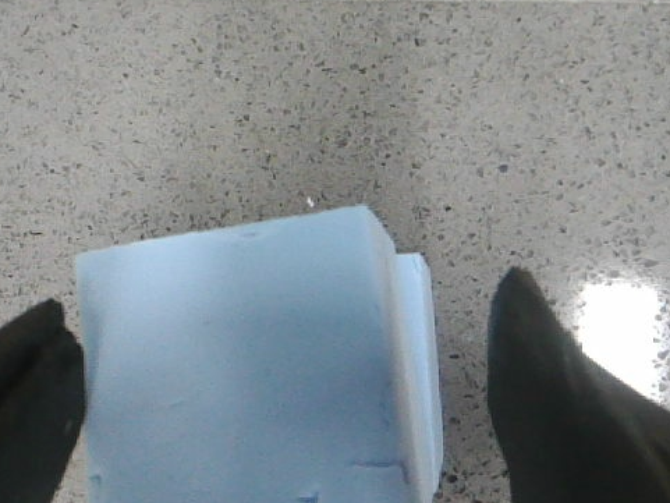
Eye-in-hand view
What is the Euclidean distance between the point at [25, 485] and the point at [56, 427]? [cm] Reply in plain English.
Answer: The distance is about 1.0cm.
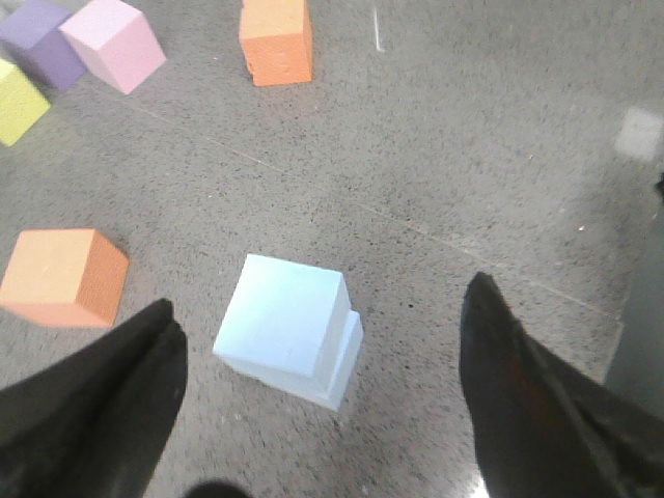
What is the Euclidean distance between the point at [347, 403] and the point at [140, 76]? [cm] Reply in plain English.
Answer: The distance is about 39.2cm.
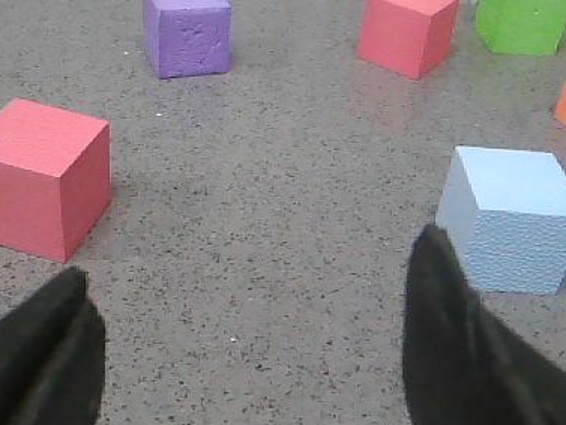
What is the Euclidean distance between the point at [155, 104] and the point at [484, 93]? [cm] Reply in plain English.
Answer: The distance is about 27.5cm.
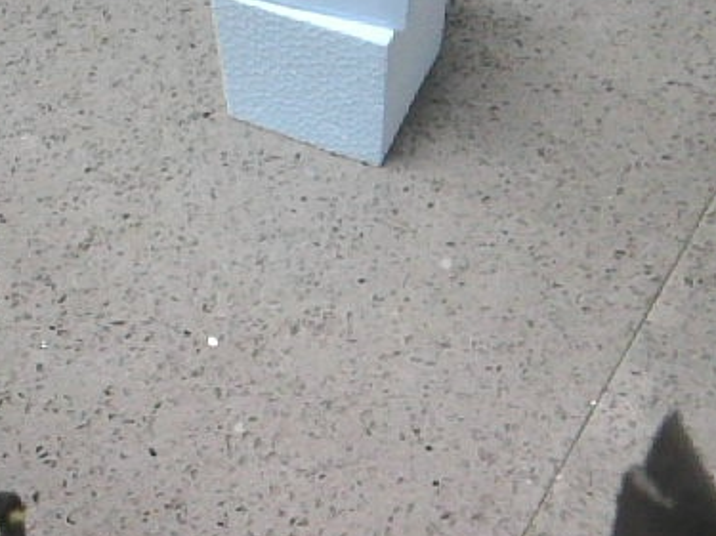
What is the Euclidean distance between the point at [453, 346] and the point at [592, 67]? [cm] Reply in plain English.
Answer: The distance is about 12.8cm.
